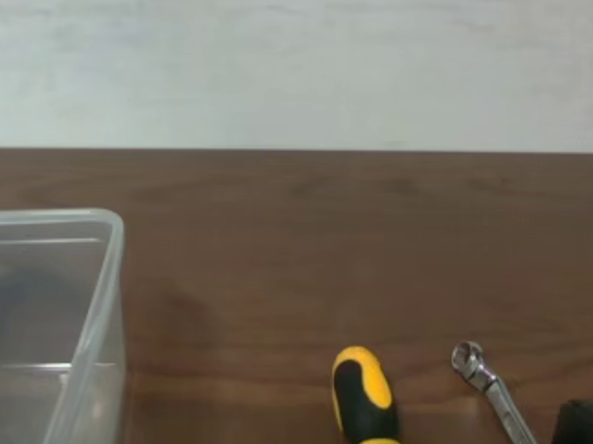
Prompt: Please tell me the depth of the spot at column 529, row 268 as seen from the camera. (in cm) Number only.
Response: 43.9

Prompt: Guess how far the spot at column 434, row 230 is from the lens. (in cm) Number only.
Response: 48.4

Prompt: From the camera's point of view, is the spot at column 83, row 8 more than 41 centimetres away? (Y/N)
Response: Y

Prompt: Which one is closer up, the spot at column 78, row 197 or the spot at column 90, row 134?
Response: spot at column 78, row 197

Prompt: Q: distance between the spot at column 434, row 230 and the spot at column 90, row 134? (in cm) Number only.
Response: 36.2

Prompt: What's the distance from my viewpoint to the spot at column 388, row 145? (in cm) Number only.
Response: 61.8

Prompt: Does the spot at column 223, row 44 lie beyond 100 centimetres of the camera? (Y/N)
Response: N

